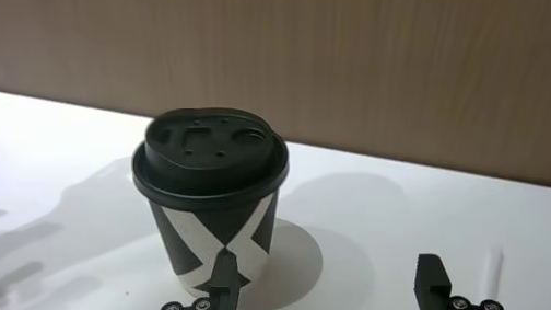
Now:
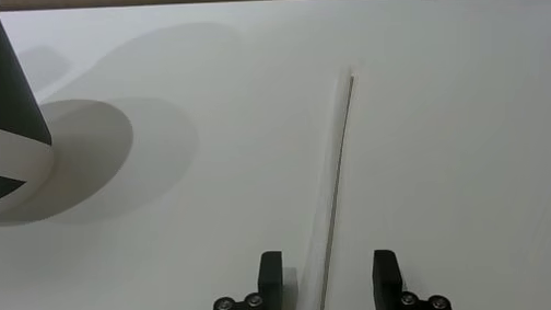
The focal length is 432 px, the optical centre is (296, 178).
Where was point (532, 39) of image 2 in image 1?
out of view
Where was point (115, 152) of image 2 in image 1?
[310, 272]
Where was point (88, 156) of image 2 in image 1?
[290, 269]
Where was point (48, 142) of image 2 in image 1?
[268, 253]
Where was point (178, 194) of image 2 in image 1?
out of view
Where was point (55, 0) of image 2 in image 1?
hidden
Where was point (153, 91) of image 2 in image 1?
[340, 227]
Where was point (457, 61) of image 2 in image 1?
out of view
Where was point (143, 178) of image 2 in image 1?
[331, 299]
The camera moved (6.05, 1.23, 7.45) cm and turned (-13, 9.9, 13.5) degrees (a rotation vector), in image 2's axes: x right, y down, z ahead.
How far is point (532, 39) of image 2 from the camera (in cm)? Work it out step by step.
Match in image 1: out of view, so can't triangulate
Depth by eye ≈ 29.5 cm
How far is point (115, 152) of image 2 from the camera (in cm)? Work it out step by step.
Match in image 1: (310, 272)
Lens distortion: small
Without the rotation = (310, 272) rotated by (13, -9.9, -13.5) degrees = (246, 176)
Shift in x = 246 − 115 = 131 px
Pixels from centre = 246 − 296 = -50 px
Depth = (focal length × move right − pixels from centre × move ahead) ÷ shift = (432 × 6.05 − (-50) × 7.45) ÷ 131 = (2613.6 − (-372.5)) ÷ 131 = 2986.1 ÷ 131 = 22.8 cm
